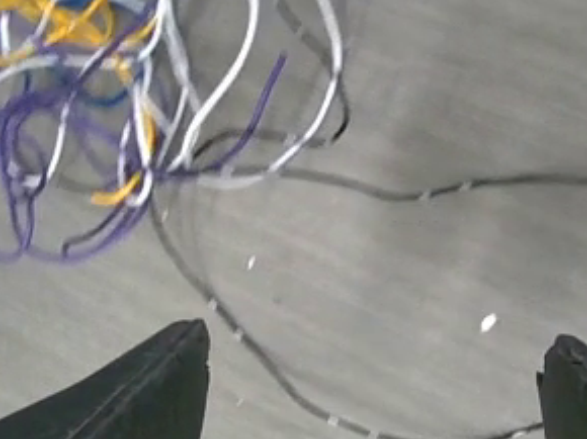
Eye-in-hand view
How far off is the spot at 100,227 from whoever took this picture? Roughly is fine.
28cm.
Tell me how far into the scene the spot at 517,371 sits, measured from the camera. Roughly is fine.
24cm.
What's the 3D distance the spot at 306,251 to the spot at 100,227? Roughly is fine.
8cm.
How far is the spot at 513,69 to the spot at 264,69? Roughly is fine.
8cm.
